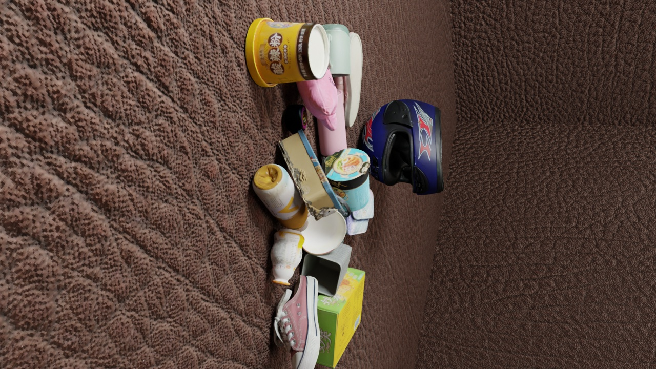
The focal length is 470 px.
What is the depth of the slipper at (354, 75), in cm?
118.6
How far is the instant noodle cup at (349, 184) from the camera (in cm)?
109.3
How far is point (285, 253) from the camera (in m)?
0.901
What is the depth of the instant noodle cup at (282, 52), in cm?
82.4
